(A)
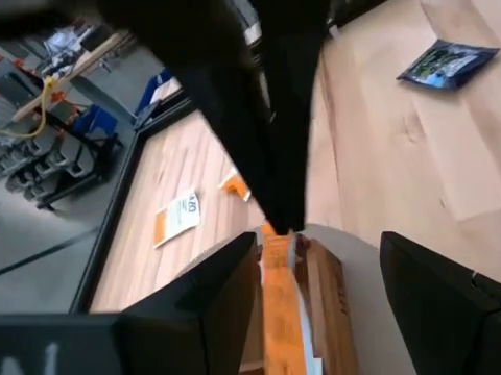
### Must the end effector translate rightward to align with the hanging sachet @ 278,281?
No

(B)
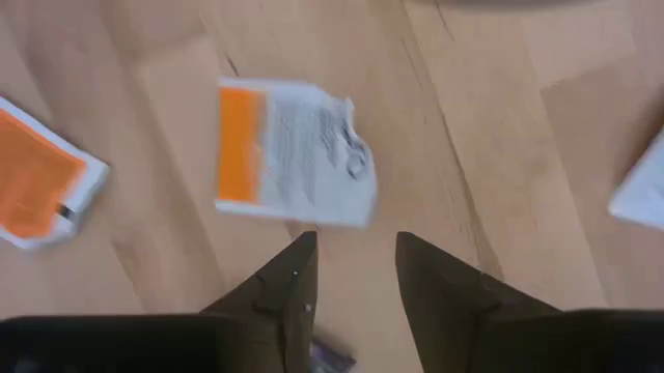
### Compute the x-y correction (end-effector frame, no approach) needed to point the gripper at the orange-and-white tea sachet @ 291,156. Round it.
Left by 3 cm, up by 1 cm

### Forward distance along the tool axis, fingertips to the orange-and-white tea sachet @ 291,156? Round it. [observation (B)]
6 cm

